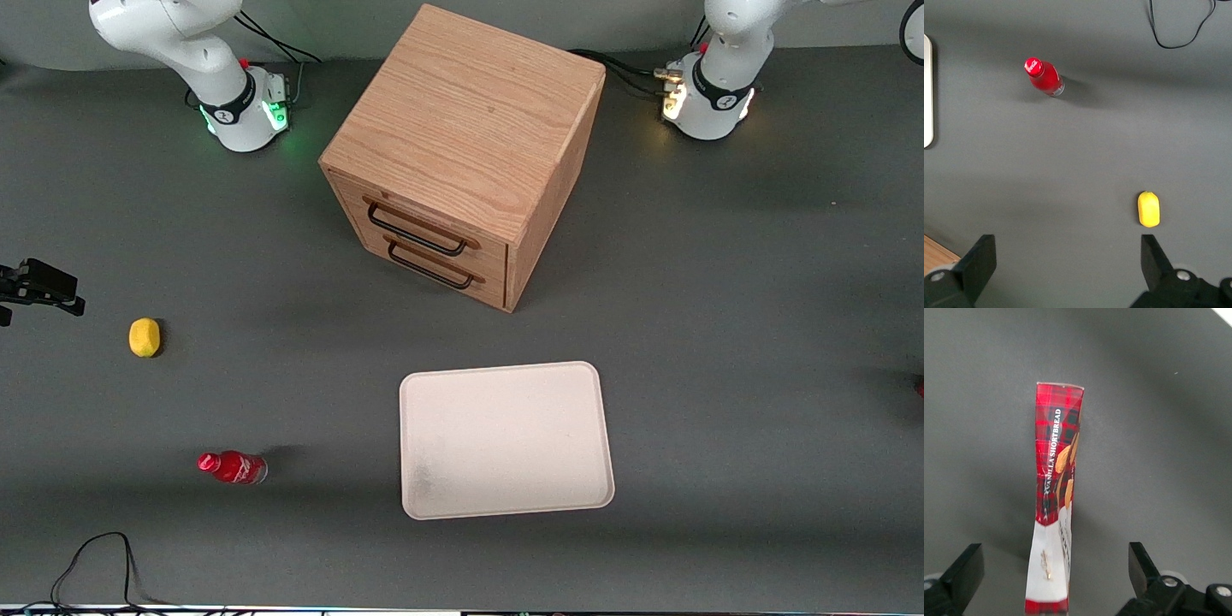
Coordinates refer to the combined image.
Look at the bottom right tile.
camera to point <1055, 591> distance pls
about 22.8 cm

How far is point <1055, 591> to the red cookie box at pixel <1053, 494>?
about 9.3 cm

Which is the more faraway one, the red cookie box at pixel <1053, 494> or point <944, 352>?
point <944, 352>

How far off is point <1171, 589> from whoever took this picture?
about 9.8 cm

Is it the case that point <1050, 569> is closer to the camera than point <1032, 351>? (Y/N)
Y

Give me the depth of point <1107, 321>.
about 31.3 cm

Find the depth of point <996, 602>.
about 32.8 cm

